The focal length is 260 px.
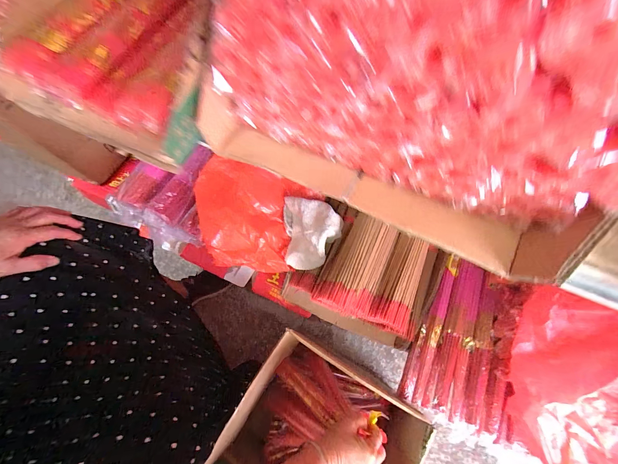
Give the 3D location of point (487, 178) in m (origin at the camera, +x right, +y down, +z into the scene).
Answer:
(0.117, -0.035, 0.171)

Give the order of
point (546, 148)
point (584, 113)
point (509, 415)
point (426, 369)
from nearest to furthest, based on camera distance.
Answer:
point (584, 113), point (546, 148), point (509, 415), point (426, 369)

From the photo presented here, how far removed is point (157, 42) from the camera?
29.9 centimetres

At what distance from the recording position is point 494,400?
465 mm

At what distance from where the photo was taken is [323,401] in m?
0.512

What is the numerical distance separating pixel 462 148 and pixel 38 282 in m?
0.586

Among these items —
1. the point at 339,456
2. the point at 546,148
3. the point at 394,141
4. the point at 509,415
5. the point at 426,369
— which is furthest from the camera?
the point at 426,369

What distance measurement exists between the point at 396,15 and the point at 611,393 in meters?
0.568

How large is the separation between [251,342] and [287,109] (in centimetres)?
80.7

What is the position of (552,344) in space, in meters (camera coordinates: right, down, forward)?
(0.387, 0.179, 0.416)

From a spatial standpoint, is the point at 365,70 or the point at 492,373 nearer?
the point at 365,70

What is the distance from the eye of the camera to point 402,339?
2.009 feet

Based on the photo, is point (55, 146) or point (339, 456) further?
point (55, 146)

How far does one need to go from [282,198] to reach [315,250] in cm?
15.6

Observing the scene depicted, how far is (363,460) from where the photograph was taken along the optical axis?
1.269 feet

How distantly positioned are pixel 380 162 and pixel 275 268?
0.420 m

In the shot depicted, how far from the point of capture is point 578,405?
37.7 centimetres

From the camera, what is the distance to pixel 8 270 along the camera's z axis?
1.258 ft

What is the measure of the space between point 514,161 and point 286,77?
150 mm

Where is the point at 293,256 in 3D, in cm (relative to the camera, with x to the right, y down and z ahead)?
(-3.6, 5.5, 59.2)

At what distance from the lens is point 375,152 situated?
206 millimetres

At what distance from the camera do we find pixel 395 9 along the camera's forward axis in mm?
104
